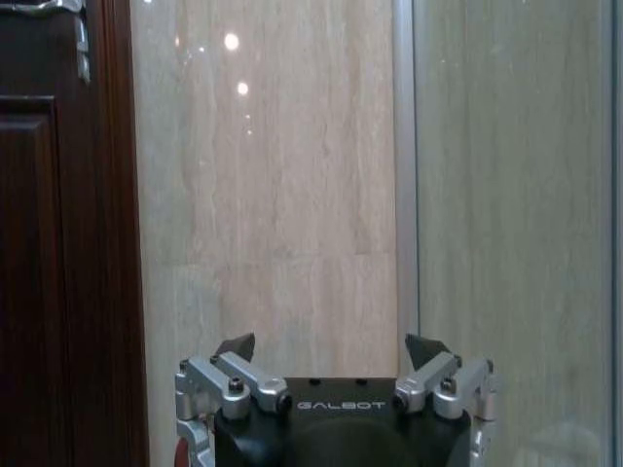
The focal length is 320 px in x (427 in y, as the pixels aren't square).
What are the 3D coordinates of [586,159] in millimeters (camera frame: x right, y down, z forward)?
(254, -55, 292)

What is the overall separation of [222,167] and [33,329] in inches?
18.14

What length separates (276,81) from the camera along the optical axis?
595 mm

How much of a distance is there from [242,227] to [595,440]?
20.29 inches

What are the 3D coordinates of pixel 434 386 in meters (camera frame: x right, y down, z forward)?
(0.053, 0.048, 0.136)

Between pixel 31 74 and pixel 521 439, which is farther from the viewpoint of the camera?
pixel 31 74

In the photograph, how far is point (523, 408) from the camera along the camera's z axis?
37.4 cm

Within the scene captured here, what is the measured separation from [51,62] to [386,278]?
0.733 m

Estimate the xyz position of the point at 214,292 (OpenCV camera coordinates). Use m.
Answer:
(-0.180, 0.074, 0.586)

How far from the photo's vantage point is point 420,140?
0.580 m

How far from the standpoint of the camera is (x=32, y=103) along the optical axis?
62.4 cm

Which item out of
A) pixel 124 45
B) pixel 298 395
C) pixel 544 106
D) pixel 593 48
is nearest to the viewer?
pixel 298 395

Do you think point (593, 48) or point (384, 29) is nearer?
point (593, 48)

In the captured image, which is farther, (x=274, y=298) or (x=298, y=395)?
(x=274, y=298)

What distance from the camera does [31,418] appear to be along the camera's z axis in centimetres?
64.2

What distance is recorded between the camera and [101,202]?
1.821 feet

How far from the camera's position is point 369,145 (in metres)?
0.620

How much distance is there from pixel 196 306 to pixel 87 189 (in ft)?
0.984

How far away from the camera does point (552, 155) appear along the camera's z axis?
32.7 centimetres

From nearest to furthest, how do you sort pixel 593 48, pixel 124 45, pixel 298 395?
1. pixel 298 395
2. pixel 593 48
3. pixel 124 45

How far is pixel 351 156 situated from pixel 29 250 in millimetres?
652

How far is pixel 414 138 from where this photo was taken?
0.587 metres

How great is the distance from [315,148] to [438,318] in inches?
13.05
